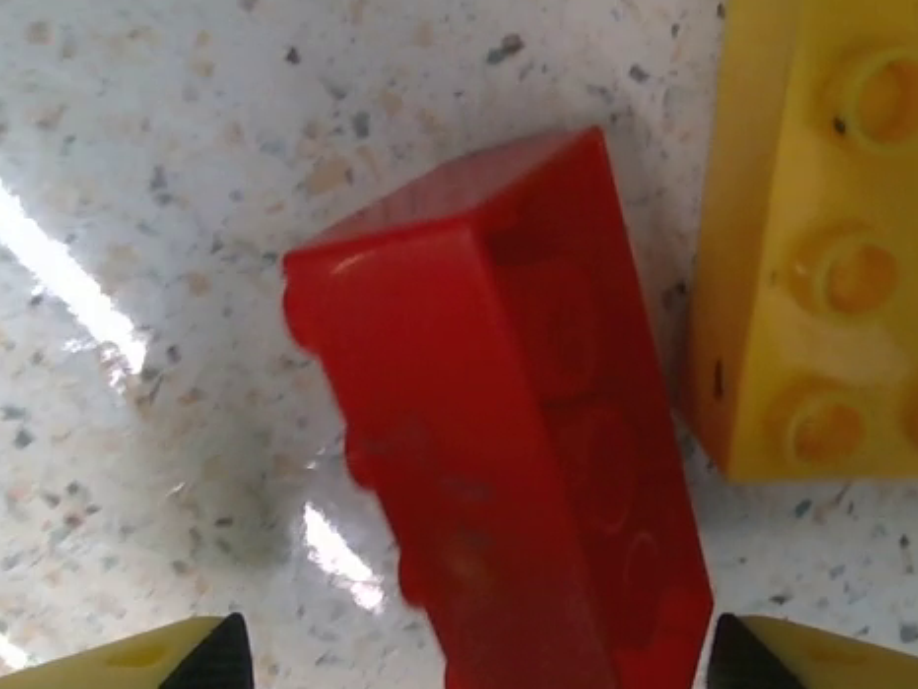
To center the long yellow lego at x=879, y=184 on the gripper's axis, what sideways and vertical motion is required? Right by 3.7 centimetres, up by 5.6 centimetres.
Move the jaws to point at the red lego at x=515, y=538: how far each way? Right by 0.3 centimetres, up by 2.9 centimetres.
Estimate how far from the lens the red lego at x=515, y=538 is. 6.7 centimetres.
